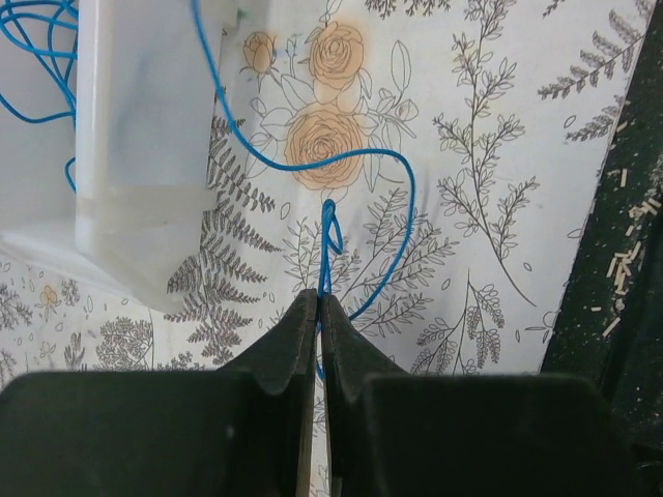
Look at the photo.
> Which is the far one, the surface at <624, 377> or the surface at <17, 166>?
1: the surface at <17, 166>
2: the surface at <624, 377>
1
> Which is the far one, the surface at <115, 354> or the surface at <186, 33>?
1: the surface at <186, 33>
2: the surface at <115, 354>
2
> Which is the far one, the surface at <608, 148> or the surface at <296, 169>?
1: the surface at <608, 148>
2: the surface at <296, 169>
2
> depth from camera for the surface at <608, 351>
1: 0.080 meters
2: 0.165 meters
2
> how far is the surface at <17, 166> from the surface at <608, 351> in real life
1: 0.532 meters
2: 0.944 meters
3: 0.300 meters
3
